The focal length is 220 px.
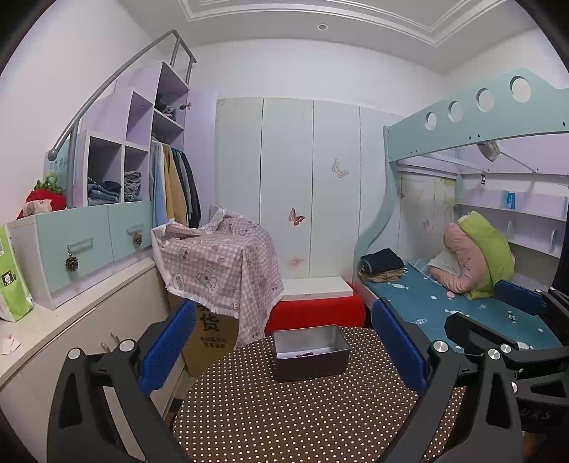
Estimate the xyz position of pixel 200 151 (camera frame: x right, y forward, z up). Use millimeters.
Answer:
(-649, 1490, 665)

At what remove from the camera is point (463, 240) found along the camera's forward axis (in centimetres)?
122.9

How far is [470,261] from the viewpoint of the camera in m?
1.11

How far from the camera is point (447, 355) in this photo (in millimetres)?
59

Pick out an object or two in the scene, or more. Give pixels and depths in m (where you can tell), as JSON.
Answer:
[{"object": "bunk bed", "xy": [462, 299], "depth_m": 1.097}, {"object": "metal tray", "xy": [310, 351]}, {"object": "cardboard box", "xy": [210, 335], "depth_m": 1.050}, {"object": "round table", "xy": [285, 420], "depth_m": 0.274}, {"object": "pale wardrobe", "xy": [313, 185], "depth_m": 1.679}, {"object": "pink checked cloth", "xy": [221, 263], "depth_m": 0.936}]

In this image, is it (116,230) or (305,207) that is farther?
(305,207)

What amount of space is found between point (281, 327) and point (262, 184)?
3.510 ft

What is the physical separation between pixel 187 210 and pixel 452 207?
240.1 cm

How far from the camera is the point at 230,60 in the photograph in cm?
142.2

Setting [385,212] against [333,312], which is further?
[385,212]

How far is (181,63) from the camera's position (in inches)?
51.54

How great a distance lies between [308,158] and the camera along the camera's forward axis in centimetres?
163.9

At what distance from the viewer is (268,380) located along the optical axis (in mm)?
374

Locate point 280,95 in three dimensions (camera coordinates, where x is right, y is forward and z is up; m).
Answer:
(-0.043, 1.532, 1.172)

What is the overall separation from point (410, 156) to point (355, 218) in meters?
0.68

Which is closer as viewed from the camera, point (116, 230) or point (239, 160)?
point (116, 230)

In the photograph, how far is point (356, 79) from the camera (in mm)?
1533

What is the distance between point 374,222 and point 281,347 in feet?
5.02
